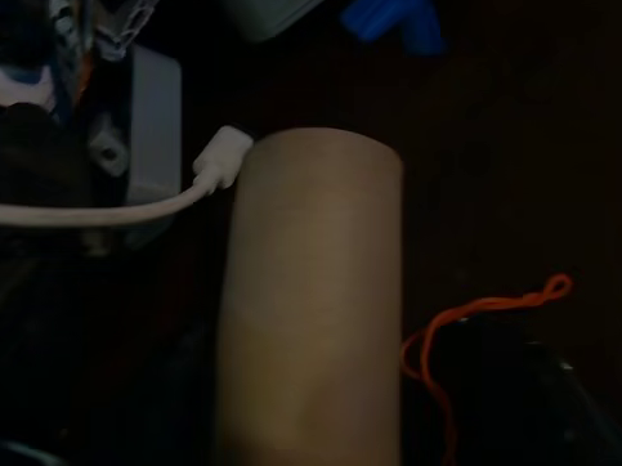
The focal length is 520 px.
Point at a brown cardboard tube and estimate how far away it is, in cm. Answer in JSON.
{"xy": [312, 343], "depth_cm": 8.3}
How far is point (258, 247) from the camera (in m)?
0.09
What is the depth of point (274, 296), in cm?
8.7
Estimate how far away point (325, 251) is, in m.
0.09
